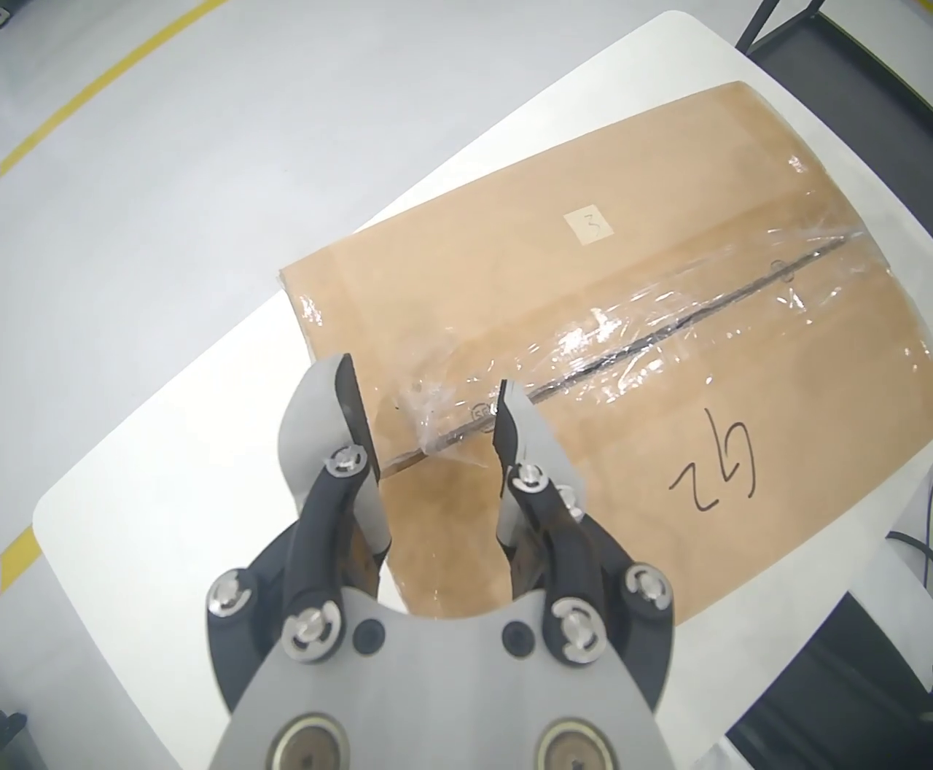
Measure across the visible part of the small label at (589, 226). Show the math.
Actual size ≈ 2.0 cm
Edges: (578, 209), (599, 240)
Apparent size = √((599 − 578)² + (240 − 209)²) = 37 px
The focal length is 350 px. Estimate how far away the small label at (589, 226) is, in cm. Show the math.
Depth = focal length × actual size / apparent size = 350 × 2.0 / 37 = 18.9 cm
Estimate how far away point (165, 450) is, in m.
0.32
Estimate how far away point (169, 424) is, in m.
0.33
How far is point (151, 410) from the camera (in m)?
0.33
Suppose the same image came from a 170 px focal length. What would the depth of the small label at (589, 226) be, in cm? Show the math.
Depth = focal length × actual size / apparent size = 170 × 2.0 / 37 = 9.2 cm
